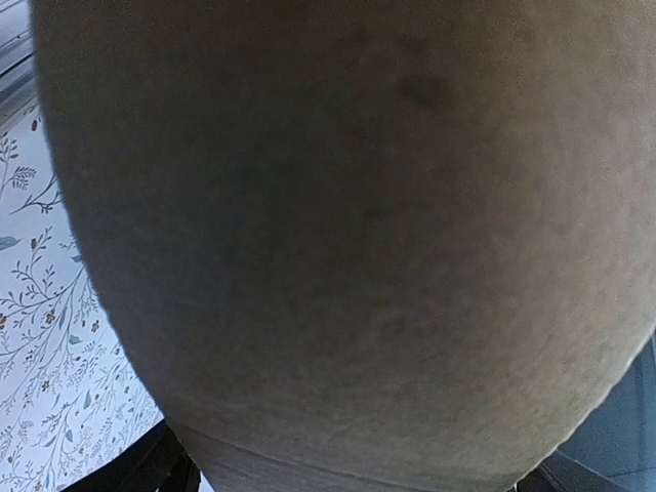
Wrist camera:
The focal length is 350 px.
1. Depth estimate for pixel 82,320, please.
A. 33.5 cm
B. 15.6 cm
A
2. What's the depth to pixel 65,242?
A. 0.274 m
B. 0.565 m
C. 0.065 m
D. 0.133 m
A
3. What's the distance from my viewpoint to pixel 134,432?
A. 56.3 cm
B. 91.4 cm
A
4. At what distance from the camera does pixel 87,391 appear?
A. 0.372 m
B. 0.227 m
A
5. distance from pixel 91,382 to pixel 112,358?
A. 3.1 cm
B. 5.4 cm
B
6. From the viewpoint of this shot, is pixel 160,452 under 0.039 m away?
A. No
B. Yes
A
